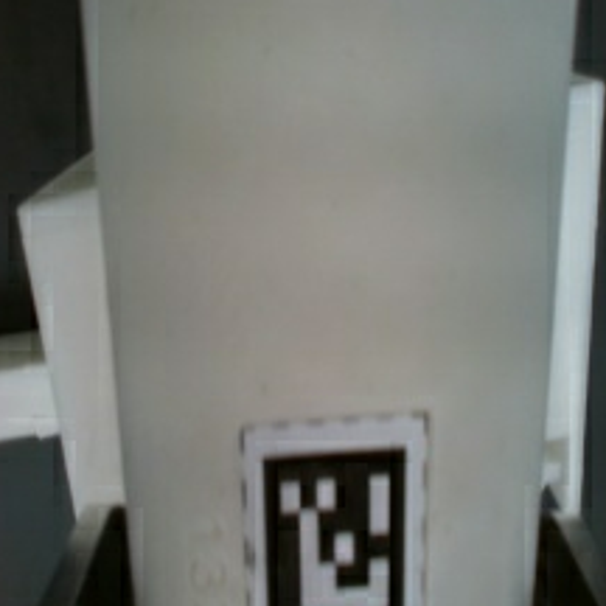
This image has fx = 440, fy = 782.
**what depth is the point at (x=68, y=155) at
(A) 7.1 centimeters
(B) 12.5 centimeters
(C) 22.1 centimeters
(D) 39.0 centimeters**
C

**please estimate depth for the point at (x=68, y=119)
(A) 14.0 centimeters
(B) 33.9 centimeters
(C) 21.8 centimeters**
C

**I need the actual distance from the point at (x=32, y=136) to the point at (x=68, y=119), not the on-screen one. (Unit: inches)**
0.8 inches

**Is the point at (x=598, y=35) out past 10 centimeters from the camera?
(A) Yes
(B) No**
A

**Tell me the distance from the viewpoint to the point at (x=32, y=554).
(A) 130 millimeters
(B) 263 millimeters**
B

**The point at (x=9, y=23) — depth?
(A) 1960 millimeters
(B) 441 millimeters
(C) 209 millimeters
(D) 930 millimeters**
C

